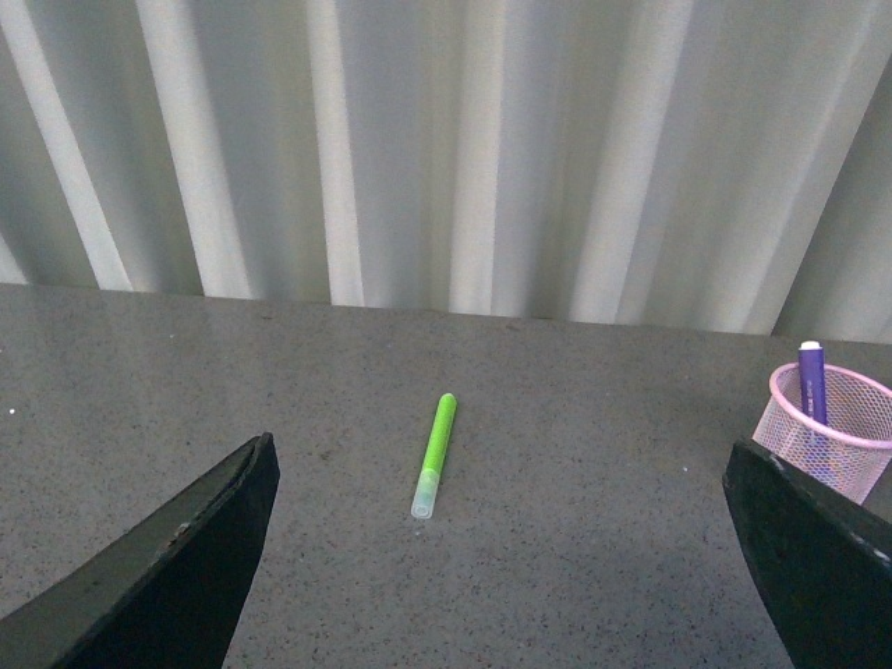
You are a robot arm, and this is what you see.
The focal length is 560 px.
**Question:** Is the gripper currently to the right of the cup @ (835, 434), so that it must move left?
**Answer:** no

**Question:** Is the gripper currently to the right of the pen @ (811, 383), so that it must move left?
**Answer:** no

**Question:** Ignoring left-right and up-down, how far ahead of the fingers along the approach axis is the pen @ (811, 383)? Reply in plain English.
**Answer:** The axial distance from the jaws to the pen @ (811, 383) is 26.2 cm.

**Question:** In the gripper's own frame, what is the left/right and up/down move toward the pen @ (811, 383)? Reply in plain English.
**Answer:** To line the gripper up with the pen @ (811, 383) in its own frame, it should move 26.4 cm right and 16.3 cm down.

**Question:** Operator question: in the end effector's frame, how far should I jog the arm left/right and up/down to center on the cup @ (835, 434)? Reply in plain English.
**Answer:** The sideways and vertical offset from the gripper's axis to the cup @ (835, 434) is 24.7 cm right and 16.3 cm down.

